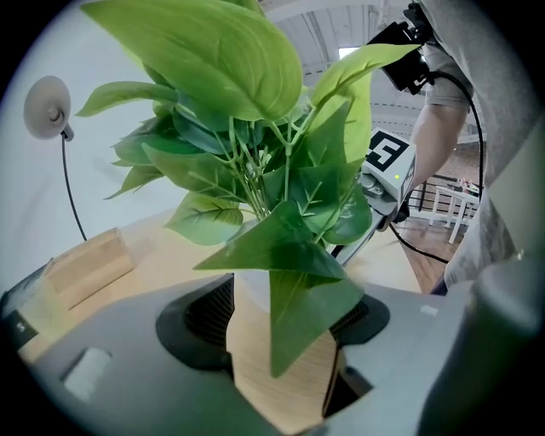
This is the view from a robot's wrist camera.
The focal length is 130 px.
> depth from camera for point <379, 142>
4.7 inches
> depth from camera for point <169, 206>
24.7 inches
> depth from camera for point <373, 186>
4.8 inches
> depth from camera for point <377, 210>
4.7 inches
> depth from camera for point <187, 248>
11.1 inches
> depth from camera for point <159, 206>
22.7 inches
